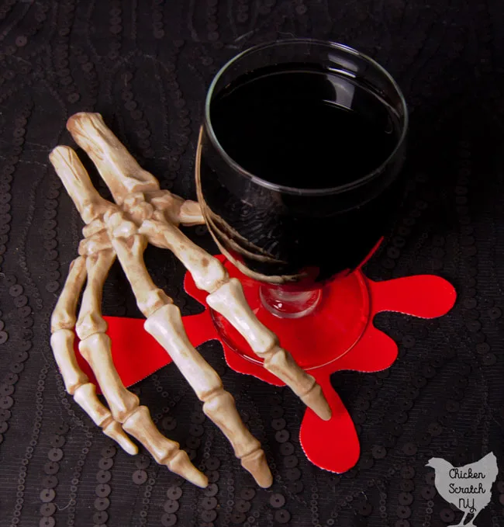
<question>To grasp the goblet at x=302, y=188, what opening width is needed (inches)?</question>
<answer>3.2 inches</answer>
<question>To grasp the glass rim at x=295, y=188, what opening width is needed (inches)?</question>
<answer>2.9 inches</answer>
<question>From end to end, how long is the goblet at x=302, y=188 (inches)?</question>
<answer>5.0 inches</answer>
<question>I need to know which of the glass rim at x=295, y=188 and the glass stem at x=288, y=300 is farther from the camera.</question>
<answer>The glass stem</answer>
<question>What depth would a depth sensor at the camera report for the goblet at x=302, y=188 (inches)?</question>
<answer>15.3 inches</answer>
<question>What's the end-to-end length of the plastic skeleton hand at x=158, y=309 (inches)?</question>
<answer>6.9 inches</answer>
<question>Give an estimate of the overall length of the glass base at x=309, y=327. Measure in inches.</question>
<answer>2.7 inches</answer>
<question>If I'm looking through this camera, how far away is the red coaster at x=302, y=342 (inches)?</question>
<answer>18.2 inches</answer>
